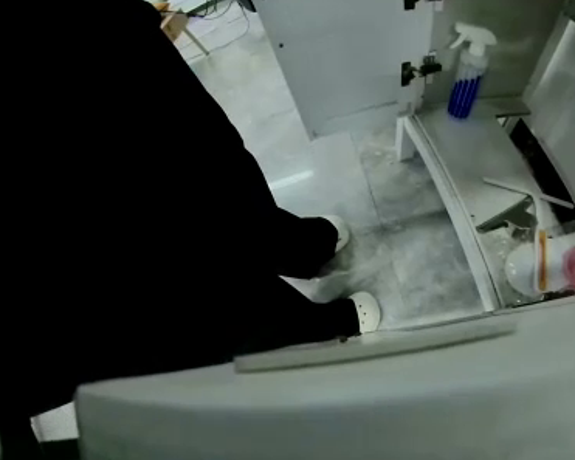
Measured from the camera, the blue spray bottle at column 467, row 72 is 38.3 centimetres away.
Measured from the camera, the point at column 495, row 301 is 31.7 centimetres away.
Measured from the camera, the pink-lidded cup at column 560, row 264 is 25.7 centimetres away.
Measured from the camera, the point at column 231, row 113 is 120.6 centimetres away.
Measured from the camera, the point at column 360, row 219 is 71.5 centimetres away.
